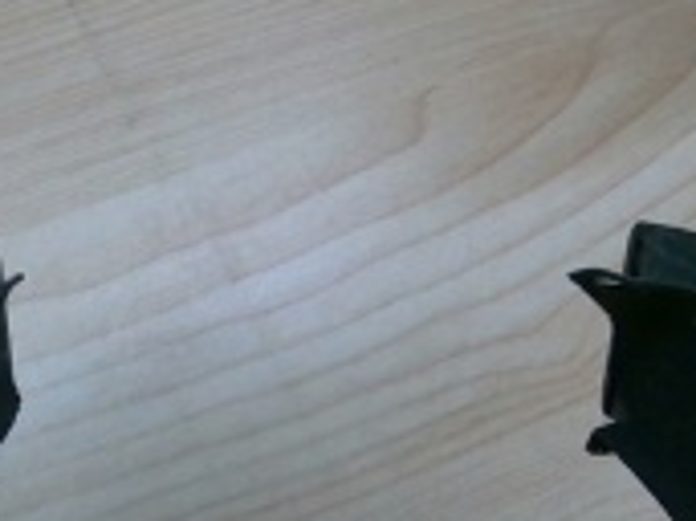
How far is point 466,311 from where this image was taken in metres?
0.193

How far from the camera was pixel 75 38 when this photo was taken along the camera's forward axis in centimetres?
21.5

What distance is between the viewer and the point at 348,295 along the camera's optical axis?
19.1 centimetres

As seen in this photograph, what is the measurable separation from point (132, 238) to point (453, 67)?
9.4 centimetres

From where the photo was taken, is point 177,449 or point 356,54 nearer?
point 177,449

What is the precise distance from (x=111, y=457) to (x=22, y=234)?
55 millimetres

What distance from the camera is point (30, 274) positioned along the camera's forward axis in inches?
7.13

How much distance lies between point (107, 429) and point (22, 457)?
0.017 meters

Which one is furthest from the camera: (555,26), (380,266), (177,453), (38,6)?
(555,26)

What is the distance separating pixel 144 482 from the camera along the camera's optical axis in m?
0.164

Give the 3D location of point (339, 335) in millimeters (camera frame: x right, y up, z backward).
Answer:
(-2, -16, -186)

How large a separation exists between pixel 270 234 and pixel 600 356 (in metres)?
0.075

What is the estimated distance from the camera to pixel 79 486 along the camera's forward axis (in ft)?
0.529

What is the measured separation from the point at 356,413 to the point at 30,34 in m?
0.123

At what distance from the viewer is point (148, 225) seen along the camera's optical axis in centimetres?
19.1

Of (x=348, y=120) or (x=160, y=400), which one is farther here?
(x=348, y=120)

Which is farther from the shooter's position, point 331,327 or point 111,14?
point 111,14

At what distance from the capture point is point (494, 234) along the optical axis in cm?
20.5

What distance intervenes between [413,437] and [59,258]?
3.28 inches

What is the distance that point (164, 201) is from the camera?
19.5 cm

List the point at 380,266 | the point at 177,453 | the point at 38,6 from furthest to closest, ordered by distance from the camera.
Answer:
the point at 38,6, the point at 380,266, the point at 177,453

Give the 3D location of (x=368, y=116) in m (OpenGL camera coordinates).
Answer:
(0.004, 0.035, -0.216)

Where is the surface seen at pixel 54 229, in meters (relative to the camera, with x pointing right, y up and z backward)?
(-0.064, 0.007, -0.187)
